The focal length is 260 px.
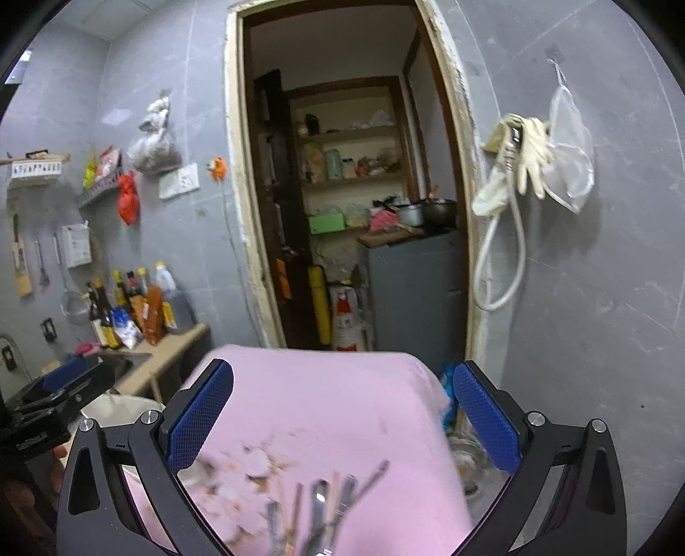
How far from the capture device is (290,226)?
1545 mm

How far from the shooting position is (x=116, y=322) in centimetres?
66.2

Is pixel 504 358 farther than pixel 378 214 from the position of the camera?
No

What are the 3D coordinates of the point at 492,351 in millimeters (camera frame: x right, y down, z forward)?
(556, 241, 820)

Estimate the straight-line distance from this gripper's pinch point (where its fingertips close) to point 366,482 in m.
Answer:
0.24

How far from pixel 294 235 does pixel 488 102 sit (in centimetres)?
127.4

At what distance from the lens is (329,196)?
200.5 centimetres

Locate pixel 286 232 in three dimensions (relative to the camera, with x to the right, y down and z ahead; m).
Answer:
(-0.322, -0.321, 1.548)

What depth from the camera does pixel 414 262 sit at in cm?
112.7

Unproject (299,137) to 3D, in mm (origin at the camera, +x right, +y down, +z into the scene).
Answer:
(-313, -1132, 1768)

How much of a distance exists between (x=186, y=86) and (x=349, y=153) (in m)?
1.47

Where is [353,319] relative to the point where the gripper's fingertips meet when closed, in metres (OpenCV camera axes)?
(0.094, 0.200, 1.676)

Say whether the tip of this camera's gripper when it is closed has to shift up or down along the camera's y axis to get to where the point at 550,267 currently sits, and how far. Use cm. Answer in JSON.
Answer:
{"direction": "up", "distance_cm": 8.4}

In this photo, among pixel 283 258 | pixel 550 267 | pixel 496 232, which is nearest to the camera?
pixel 550 267

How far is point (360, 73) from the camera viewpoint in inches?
61.09

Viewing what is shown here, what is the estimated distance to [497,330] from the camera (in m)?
0.79

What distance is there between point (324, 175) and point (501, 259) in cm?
154.6

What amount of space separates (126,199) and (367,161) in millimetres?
1694

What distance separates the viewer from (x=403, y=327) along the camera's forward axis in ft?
3.99

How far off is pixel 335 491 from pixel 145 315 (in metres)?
0.82

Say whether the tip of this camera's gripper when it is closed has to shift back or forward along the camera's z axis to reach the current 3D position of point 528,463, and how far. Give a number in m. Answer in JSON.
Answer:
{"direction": "back", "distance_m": 0.086}

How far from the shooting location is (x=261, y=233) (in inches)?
32.10

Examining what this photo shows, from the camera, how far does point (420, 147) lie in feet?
5.35

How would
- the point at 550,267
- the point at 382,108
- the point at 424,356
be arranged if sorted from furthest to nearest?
1. the point at 382,108
2. the point at 424,356
3. the point at 550,267

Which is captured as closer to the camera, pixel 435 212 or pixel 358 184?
pixel 435 212

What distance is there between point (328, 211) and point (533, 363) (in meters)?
1.75
